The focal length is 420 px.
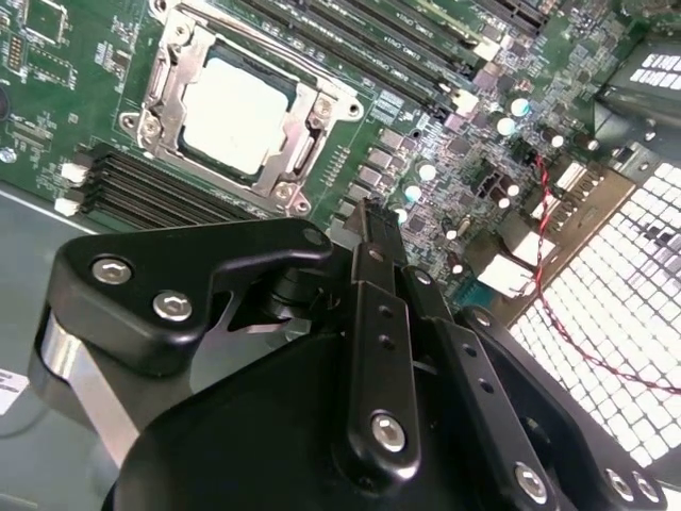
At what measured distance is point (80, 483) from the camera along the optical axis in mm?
135

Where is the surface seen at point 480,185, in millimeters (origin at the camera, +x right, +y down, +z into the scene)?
(67, -31, 199)

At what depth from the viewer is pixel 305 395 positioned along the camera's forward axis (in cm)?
7.4

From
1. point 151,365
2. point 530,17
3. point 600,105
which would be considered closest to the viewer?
point 151,365

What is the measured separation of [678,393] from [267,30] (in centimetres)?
20.1

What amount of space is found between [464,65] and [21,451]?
21.3 centimetres

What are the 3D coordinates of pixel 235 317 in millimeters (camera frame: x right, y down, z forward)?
(-26, 16, 105)

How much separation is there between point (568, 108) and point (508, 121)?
0.104 ft

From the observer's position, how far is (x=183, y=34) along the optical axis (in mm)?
180

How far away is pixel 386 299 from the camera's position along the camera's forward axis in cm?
10.0

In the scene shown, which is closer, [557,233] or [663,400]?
[663,400]

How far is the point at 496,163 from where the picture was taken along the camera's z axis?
208 millimetres

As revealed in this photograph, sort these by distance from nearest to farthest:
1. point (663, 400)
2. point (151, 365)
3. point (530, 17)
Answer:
point (151, 365)
point (663, 400)
point (530, 17)

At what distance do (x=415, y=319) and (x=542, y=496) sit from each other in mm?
51

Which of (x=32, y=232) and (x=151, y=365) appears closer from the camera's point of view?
(x=151, y=365)

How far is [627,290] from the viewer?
0.158 metres

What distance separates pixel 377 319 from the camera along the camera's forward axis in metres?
0.091

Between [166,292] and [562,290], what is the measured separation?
0.571 feet

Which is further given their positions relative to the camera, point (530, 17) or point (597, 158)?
point (597, 158)

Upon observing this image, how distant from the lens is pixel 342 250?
12.6 centimetres

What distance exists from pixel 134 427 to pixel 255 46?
6.59 inches

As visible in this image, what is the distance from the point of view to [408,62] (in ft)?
0.607

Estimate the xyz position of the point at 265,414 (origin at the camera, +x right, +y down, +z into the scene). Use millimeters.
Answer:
(-12, 26, 67)
